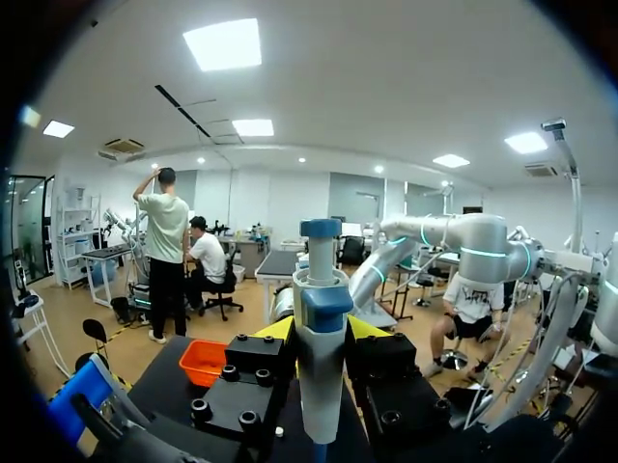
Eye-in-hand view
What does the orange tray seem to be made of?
plastic

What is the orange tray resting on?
a black tabletop

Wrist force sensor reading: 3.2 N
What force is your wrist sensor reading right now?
My wrist sensor is reading 3.2 N.

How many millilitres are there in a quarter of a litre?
250 millilitres

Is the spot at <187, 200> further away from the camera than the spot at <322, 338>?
yes

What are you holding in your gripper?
a white and blue cylindrical object

